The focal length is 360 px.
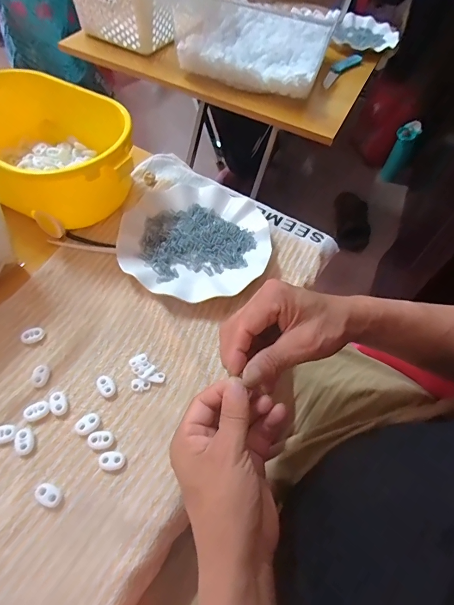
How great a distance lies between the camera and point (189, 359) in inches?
14.90

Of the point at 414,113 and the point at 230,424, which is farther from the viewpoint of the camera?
the point at 414,113

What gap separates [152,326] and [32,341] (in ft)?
0.399

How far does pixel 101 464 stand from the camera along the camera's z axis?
31.5 centimetres

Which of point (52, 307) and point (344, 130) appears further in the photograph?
point (344, 130)

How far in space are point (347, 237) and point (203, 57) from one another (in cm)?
128.7

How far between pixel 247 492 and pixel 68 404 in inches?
7.73

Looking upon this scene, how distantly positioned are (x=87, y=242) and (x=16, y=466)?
0.257 m

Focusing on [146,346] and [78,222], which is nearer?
[146,346]

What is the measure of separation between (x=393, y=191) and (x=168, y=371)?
4.886ft

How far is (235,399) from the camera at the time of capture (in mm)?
282

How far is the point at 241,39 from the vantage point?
0.756 metres

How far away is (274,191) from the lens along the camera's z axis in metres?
1.737

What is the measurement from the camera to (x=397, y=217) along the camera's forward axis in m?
1.625

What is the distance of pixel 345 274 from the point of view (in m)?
1.853

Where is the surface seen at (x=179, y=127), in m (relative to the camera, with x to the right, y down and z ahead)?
(-0.228, -0.842, 1.732)

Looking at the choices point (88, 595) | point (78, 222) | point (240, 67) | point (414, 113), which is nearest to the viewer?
point (88, 595)

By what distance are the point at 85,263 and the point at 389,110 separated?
1315mm

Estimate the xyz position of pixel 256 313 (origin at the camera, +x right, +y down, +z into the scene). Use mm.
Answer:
(25, 9, 297)

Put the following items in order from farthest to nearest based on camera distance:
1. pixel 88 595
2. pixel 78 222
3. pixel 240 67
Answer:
pixel 240 67
pixel 78 222
pixel 88 595

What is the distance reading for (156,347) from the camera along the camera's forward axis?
1.260ft

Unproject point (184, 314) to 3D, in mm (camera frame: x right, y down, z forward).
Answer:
(-48, 13, 406)

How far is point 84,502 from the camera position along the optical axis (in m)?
0.303
